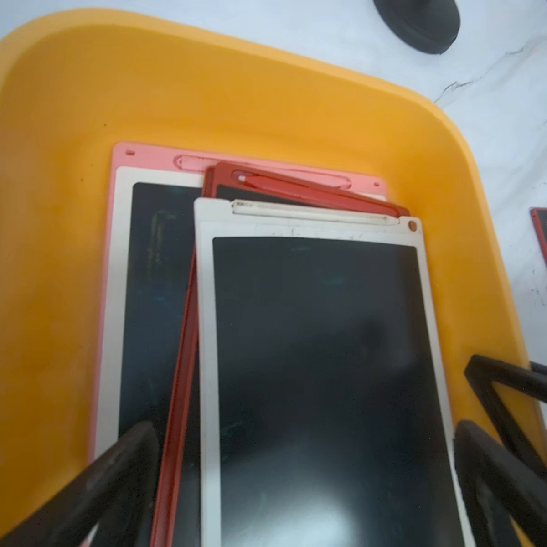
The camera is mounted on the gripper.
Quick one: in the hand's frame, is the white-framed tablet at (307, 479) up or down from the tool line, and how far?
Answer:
Move 6.6 centimetres down.
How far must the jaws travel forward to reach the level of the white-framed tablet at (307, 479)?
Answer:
Something like 2.7 centimetres.
